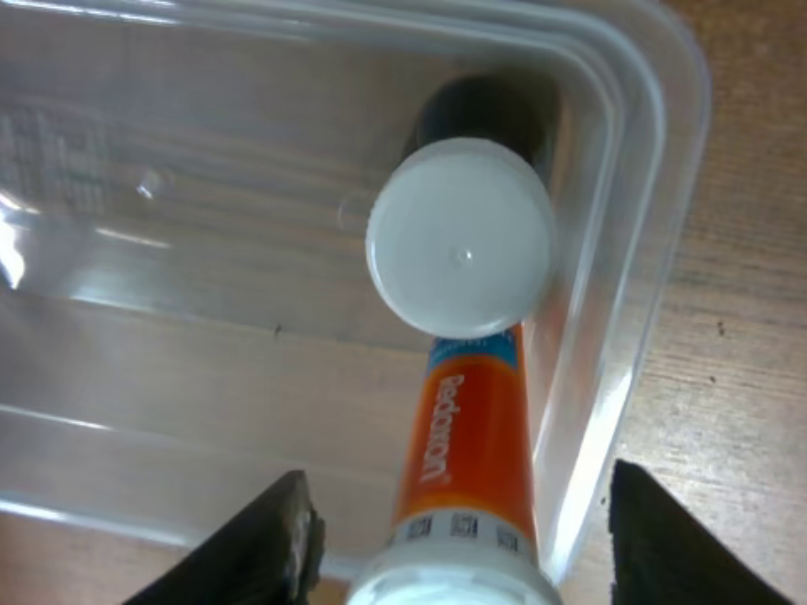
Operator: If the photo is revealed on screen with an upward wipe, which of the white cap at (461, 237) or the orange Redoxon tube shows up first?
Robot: the orange Redoxon tube
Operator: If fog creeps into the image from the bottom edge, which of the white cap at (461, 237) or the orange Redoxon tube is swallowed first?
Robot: the orange Redoxon tube
